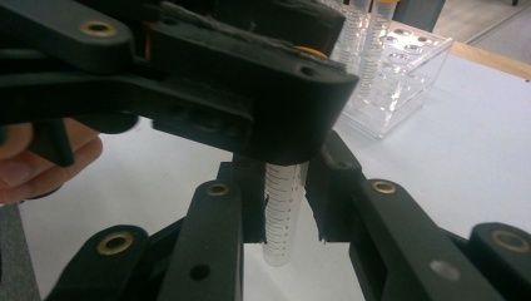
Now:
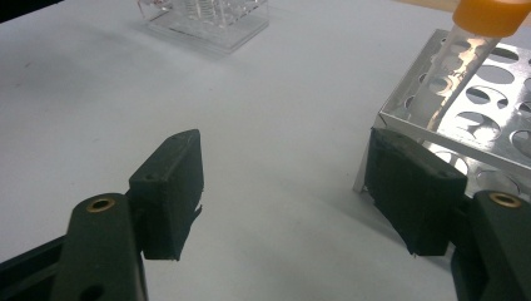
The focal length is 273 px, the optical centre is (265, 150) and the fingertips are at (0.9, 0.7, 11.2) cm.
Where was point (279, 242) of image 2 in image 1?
out of view
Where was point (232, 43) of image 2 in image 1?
[388, 128]
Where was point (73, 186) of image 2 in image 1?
out of view
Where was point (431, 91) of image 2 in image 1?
out of view
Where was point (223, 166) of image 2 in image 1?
out of view
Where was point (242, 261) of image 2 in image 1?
out of view
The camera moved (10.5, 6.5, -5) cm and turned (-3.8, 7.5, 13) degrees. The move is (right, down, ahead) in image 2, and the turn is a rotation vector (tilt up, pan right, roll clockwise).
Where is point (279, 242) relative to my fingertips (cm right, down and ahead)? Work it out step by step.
In image 1: out of view, so can't triangulate
Depth ≈ 17.0 cm
Right of the camera = (x − centre x) × depth ÷ focal length = (279 − 265) × 17.0 ÷ 273 = 0.9 cm
Down from the camera = (y − centre y) × depth ÷ focal length = (242 − 150) × 17.0 ÷ 273 = 5.7 cm
From the fingertips = (right, down, depth) − fingertips = (0.9, 5.7, 17.0) − (0.9, 0.7, 11.2) = (0.0, 5.0, 5.8) cm
Would closing now pinch that exact spot? no
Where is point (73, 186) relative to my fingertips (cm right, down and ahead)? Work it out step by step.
In image 1: out of view, so can't triangulate
Depth ≈ 20.5 cm
Right of the camera ≈ -14.6 cm
Down from the camera ≈ 2.7 cm
From the fingertips = (right, down, depth) − fingertips = (-14.6, 2.7, 20.5) − (0.9, 0.7, 11.2) = (-15.5, 2.0, 9.3) cm
Would closing now pinch that exact spot? no
